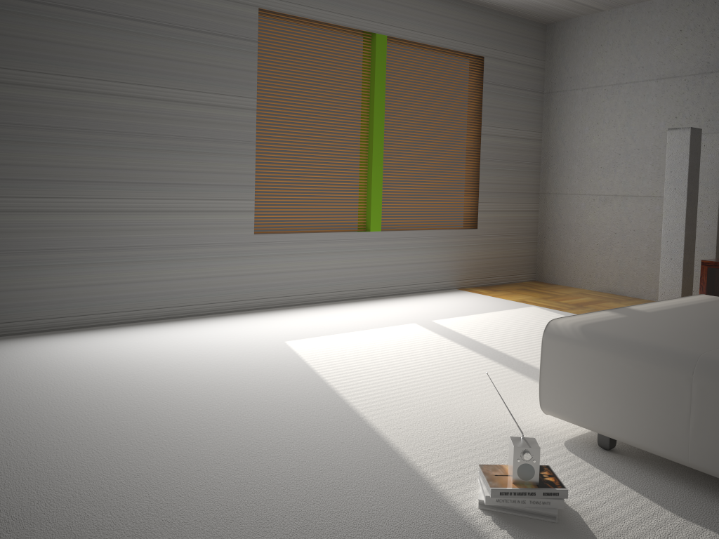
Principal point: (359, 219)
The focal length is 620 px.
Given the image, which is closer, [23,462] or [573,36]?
[23,462]

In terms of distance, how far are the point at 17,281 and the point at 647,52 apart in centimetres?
624

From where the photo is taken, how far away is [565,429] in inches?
114

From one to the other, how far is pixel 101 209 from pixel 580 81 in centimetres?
538

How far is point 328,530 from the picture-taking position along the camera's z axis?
1.99 meters

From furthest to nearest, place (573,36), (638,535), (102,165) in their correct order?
(573,36)
(102,165)
(638,535)

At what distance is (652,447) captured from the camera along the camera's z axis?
241cm

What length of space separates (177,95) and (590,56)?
4691mm

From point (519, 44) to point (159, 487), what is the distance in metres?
6.41

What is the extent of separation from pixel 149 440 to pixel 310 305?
3.10 metres

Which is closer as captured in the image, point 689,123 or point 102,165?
point 102,165

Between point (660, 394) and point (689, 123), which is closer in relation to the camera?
point (660, 394)

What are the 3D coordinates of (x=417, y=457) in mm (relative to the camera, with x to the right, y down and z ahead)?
(238, 975, 2549)

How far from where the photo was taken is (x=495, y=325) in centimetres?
507

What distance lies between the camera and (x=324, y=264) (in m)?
5.82

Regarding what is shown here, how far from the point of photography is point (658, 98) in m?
6.45

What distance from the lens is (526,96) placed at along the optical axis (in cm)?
740

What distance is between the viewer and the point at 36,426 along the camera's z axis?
2.75 metres

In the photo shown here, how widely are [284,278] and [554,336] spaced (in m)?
3.20

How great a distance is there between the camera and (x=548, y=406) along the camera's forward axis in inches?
110

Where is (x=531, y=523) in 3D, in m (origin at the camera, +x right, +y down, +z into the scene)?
(0.57, 1.01, 2.06)

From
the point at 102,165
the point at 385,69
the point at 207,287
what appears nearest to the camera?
the point at 102,165

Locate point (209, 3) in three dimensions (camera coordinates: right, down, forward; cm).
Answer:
(-121, -175, 501)
